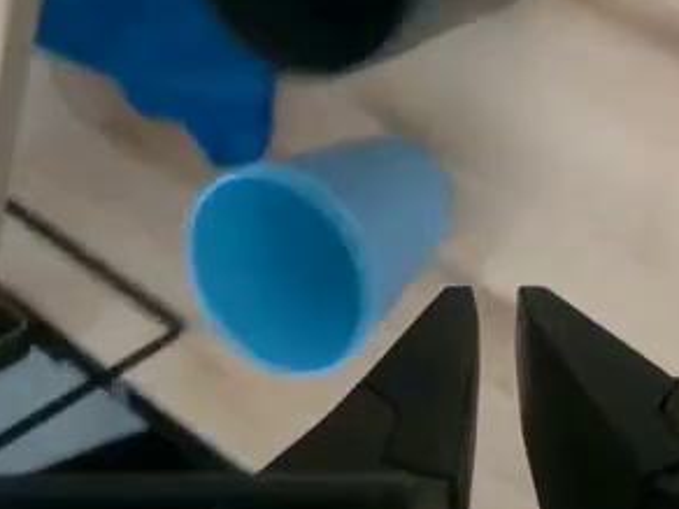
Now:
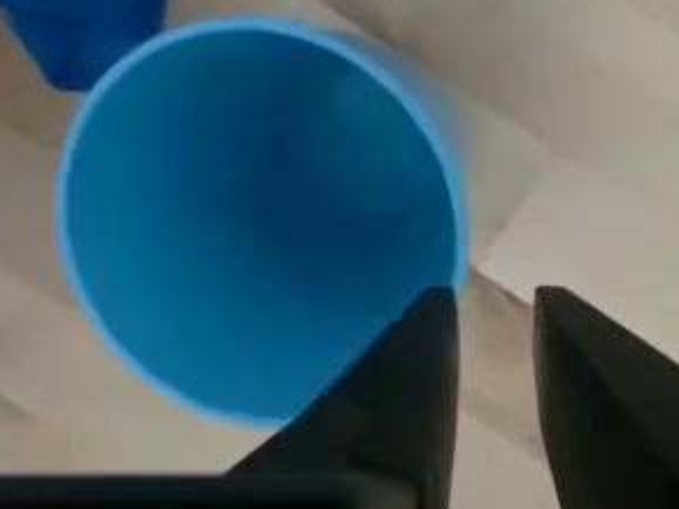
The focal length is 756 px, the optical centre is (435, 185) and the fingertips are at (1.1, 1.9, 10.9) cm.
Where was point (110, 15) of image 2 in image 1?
[241, 125]
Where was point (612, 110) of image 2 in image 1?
[555, 172]
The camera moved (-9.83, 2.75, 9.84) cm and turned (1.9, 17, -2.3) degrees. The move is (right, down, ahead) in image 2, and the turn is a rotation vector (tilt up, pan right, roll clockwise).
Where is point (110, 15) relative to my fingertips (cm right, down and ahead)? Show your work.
In image 1: (241, 125)
Lens distortion: small
Corrected for the turn = (241, 125) rotated by (-1.9, -17, 2.3) degrees = (-23, 130)
Shift in x = -23 - 110 = -133 px
Pixels from centre = -23 - 435 = -458 px
Depth = (focal length × move right - pixels from centre × move ahead) / shift = (756 × (-9.83) - (-458) × 9.84) / (-133) = (-7431.48 - (-4506.72)) / (-133) = -2924.76 / (-133) = 22.0 cm
Right of the camera = (x - centre x) × depth / focal length = (110 - 435) × 22.0 / 756 = -9.5 cm
Down from the camera = (y - centre y) × depth / focal length = (15 - 185) × 22.0 / 756 = -4.9 cm
From the fingertips = (right, down, depth) - fingertips = (-9.5, -4.9, 22.0) - (1.1, 1.9, 10.9) = (-10.6, -6.8, 11.1) cm
Would closing now pinch that exact spot? no
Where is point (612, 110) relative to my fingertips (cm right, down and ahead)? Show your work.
In image 1: (555, 172)
Lens distortion: small
Corrected for the turn = (555, 172) rotated by (-1.9, -17, 2.3) degrees = (329, 198)
Shift in x = 329 - 612 = -283 px
Pixels from centre = 329 - 435 = -106 px
Depth = (focal length × move right - pixels from centre × move ahead) / shift = (756 × (-9.83) - (-106) × 9.84) / (-283) = (-7431.48 - (-1043.04)) / (-283) = -6388.44 / (-283) = 22.6 cm
Right of the camera = (x - centre x) × depth / focal length = (612 - 435) × 22.6 / 756 = 5.3 cm
Down from the camera = (y - centre y) × depth / focal length = (110 - 185) × 22.6 / 756 = -2.2 cm
From the fingertips = (right, down, depth) - fingertips = (5.3, -2.2, 22.6) - (1.1, 1.9, 10.9) = (4.2, -4.1, 11.7) cm
Would closing now pinch that exact spot? no
